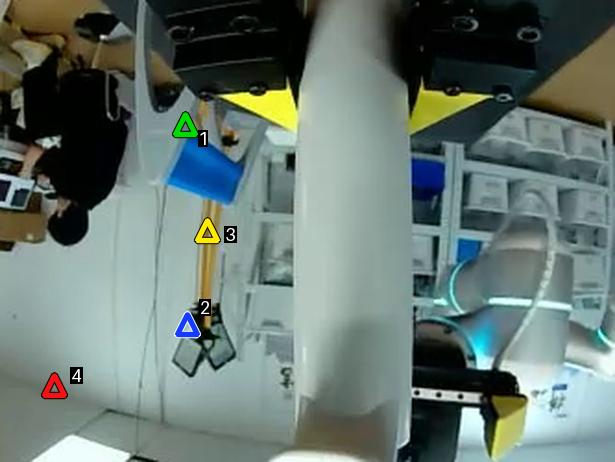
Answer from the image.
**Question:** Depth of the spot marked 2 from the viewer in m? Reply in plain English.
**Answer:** Seen from the camera, the spot marked 2 lies at a depth of 2.82 m.

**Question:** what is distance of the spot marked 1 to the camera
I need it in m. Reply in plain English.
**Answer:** Along the camera's viewing axis, the spot marked 1 is 0.40 m out.

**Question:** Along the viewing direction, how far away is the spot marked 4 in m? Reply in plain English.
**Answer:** In camera coordinates, the spot marked 4 has a depth of 2.98 m.

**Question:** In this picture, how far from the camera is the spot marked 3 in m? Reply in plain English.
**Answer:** The z-distance from the camera to the spot marked 3 is 2.23 m.

